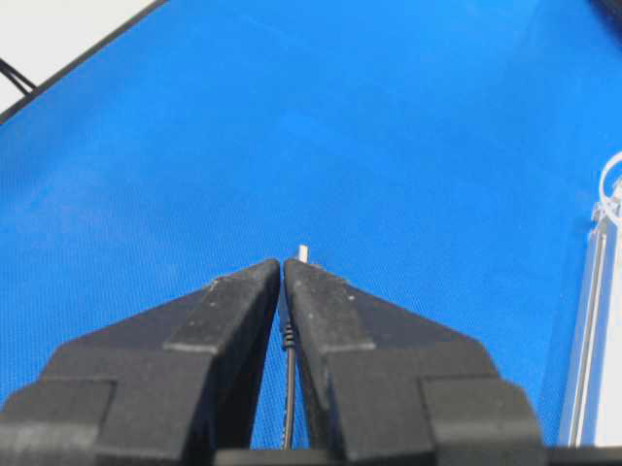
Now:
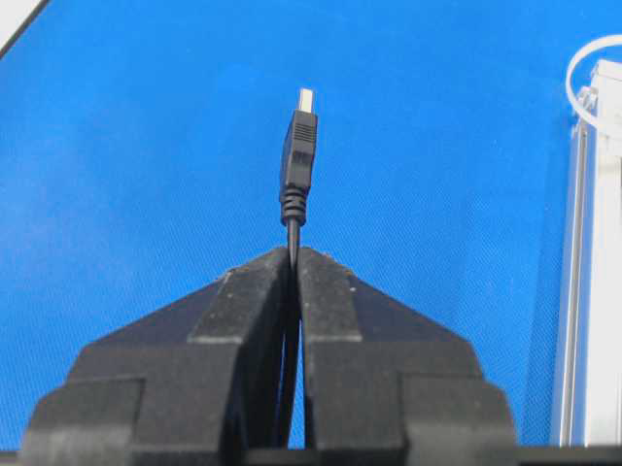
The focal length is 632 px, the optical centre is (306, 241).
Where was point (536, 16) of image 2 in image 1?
[567, 133]
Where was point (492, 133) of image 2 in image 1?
[519, 221]
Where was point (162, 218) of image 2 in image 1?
[208, 229]
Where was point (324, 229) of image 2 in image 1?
[356, 270]
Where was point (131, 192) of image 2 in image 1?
[183, 201]
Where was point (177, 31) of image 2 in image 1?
[247, 77]
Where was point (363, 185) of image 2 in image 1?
[398, 240]
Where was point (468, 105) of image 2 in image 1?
[500, 193]
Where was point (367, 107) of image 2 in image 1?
[409, 175]
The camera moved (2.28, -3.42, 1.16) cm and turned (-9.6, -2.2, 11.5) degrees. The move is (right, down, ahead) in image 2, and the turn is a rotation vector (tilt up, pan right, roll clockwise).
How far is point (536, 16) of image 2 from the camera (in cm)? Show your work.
Same point in image 1: (567, 133)
Lens distortion: small
Corrected for the turn = (567, 133) rotated by (9.6, 2.2, -11.5) degrees = (570, -40)
Shift in y = -40 − 16 = -56 px
Pixels from centre = -40 − 241 = -281 px
Depth = (focal length × move down − pixels from centre × move ahead) ÷ shift = (632 × (-3.42) − (-281) × 1.16) ÷ (-56) = (-2161.44 − (-325.96)) ÷ (-56) = -1835.48 ÷ (-56) = 32.8 cm
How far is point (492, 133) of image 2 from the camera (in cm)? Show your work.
Same point in image 1: (519, 221)
Lens distortion: small
Corrected for the turn = (519, 221) rotated by (9.6, 2.2, -11.5) degrees = (533, 66)
Shift in y = 66 − 133 = -67 px
Pixels from centre = 66 − 241 = -175 px
Depth = (focal length × move down − pixels from centre × move ahead) ÷ shift = (632 × (-3.42) − (-175) × 1.16) ÷ (-67) = (-2161.44 − (-203)) ÷ (-67) = -1958.44 ÷ (-67) = 29.2 cm
